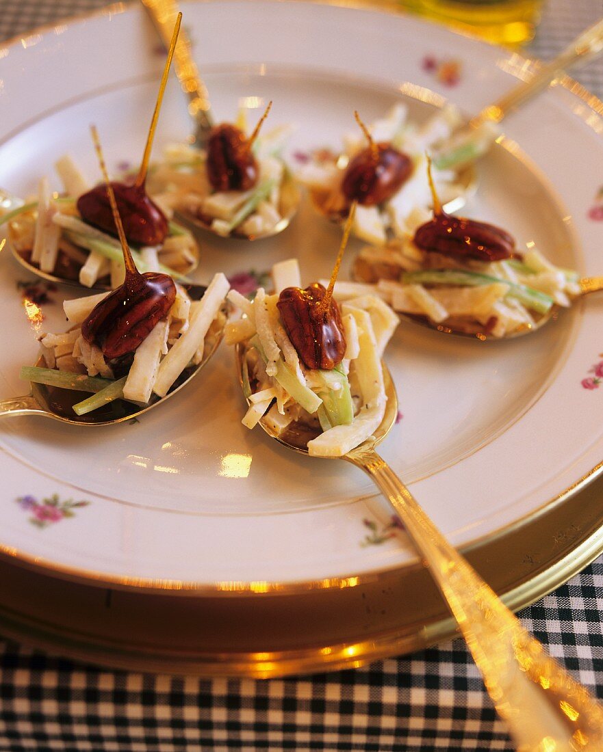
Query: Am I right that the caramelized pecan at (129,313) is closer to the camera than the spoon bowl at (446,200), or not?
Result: yes
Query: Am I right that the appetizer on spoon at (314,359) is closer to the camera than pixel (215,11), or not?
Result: yes
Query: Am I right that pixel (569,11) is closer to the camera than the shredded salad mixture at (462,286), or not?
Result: no
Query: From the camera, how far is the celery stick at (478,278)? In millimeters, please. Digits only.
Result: 366
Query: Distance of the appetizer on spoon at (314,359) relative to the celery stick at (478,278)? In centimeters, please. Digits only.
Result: 7.3
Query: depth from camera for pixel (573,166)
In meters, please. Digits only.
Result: 0.416
